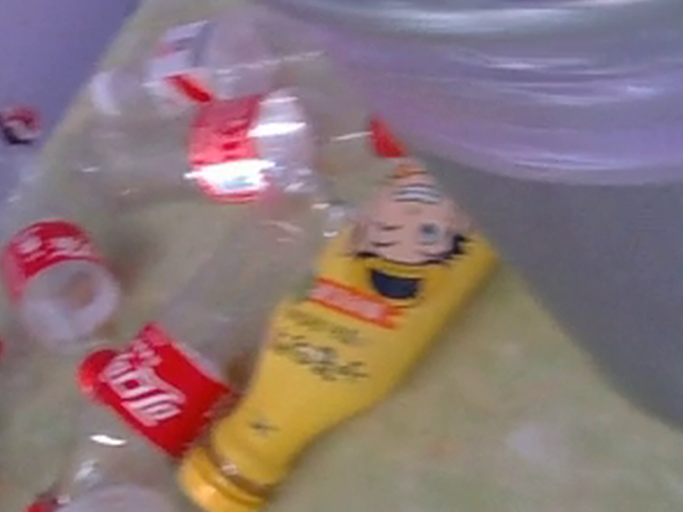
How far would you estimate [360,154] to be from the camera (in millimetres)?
537

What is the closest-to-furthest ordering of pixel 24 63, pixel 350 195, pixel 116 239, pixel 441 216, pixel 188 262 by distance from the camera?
pixel 441 216
pixel 350 195
pixel 188 262
pixel 116 239
pixel 24 63

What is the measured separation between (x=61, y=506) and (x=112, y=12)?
0.501 metres

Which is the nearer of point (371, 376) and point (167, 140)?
point (371, 376)

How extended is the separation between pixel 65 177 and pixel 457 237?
383 mm

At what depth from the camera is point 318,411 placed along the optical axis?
41.5 centimetres

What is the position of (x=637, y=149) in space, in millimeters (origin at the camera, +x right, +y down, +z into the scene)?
(63, -22, 194)

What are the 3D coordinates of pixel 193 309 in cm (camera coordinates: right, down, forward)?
(-9.0, 3.3, 54.6)

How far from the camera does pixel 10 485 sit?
0.547 m

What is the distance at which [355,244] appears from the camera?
0.414 m

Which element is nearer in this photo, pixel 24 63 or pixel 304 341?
pixel 304 341

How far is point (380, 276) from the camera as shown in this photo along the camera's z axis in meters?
0.402

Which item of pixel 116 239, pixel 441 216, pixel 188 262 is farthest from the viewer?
pixel 116 239

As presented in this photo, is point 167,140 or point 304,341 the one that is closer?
point 304,341

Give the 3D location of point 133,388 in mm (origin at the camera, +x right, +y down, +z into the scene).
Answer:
(-105, 67, 451)

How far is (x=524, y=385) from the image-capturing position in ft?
1.365

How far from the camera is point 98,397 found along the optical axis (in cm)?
45.9

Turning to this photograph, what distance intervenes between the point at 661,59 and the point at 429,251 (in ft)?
0.777

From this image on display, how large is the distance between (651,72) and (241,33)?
1.382 feet

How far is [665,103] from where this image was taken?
0.586 ft

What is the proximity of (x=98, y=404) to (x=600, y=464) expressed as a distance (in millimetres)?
250

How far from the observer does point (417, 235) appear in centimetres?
40.0

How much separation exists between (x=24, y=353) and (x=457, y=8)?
50.5cm
